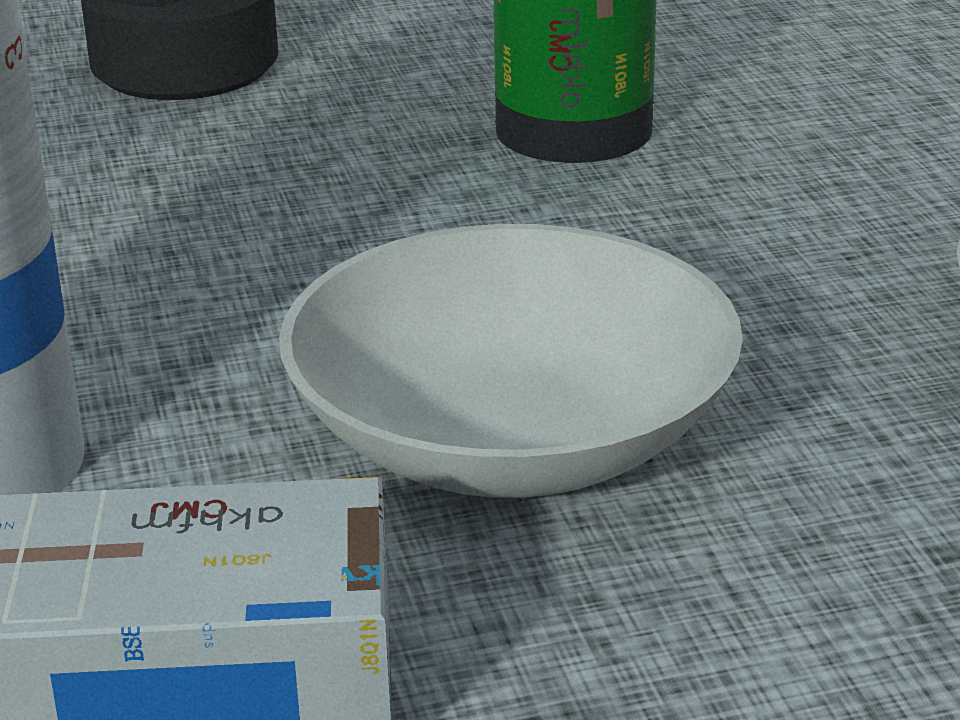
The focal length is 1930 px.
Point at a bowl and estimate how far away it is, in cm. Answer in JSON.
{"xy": [510, 355], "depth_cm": 52.4}
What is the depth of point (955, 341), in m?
0.54
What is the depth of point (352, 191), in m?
0.62
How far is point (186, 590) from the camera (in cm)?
38.4
